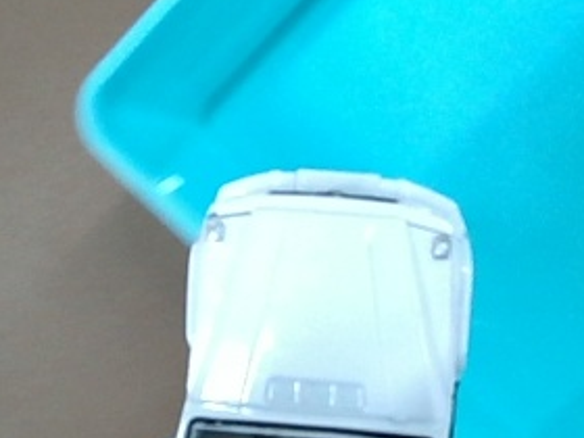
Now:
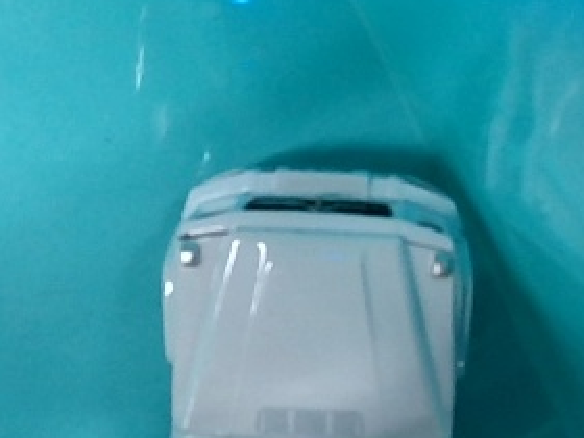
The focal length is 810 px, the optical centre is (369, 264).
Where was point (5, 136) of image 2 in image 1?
out of view
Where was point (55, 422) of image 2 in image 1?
out of view
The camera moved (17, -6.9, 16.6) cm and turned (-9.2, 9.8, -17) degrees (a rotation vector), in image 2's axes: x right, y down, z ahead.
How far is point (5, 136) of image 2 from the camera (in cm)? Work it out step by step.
Same point in image 1: out of view, so can't triangulate
Estimated depth ~ 15.2 cm
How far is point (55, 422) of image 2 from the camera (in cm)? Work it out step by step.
Same point in image 1: out of view, so can't triangulate
Estimated depth ~ 17.3 cm
